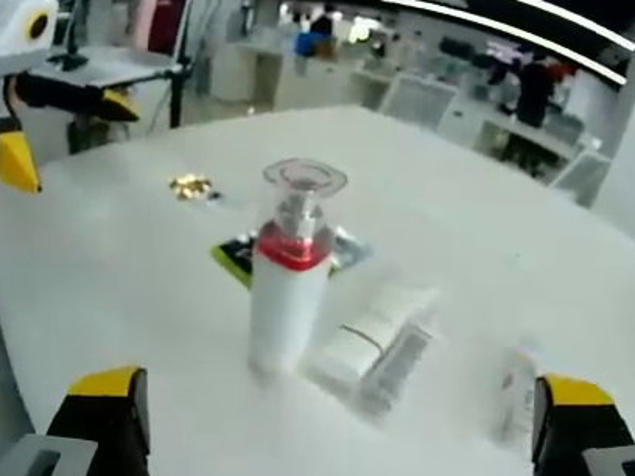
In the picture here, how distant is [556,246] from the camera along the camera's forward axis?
525 mm

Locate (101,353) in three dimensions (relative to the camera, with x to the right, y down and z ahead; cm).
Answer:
(-18.4, 9.9, 22.3)

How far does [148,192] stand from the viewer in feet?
1.44

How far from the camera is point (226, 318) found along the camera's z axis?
11.39 inches

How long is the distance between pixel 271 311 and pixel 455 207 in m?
0.48

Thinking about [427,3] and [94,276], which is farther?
[427,3]

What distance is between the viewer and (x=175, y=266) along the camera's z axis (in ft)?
1.08

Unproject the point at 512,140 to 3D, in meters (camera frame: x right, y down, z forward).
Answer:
(1.810, -0.900, 2.586)

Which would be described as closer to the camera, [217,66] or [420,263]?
[420,263]

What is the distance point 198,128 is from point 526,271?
0.72 metres

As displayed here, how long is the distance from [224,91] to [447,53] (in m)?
2.89

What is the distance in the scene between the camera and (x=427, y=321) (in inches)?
12.13

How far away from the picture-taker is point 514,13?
9.965ft

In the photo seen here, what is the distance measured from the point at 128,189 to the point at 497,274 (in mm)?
556

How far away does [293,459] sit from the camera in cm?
19.2

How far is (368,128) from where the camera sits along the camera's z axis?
91.3 cm

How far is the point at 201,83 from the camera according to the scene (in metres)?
3.64

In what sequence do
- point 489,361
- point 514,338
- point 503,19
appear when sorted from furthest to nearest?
point 503,19, point 514,338, point 489,361

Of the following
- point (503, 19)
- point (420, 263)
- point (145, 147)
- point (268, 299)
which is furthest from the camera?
point (503, 19)

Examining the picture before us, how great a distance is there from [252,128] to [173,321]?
0.57m

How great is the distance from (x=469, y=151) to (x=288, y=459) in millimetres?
1011

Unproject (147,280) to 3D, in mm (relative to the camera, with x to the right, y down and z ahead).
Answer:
(-175, 45, 303)

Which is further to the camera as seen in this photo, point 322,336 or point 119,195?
point 119,195
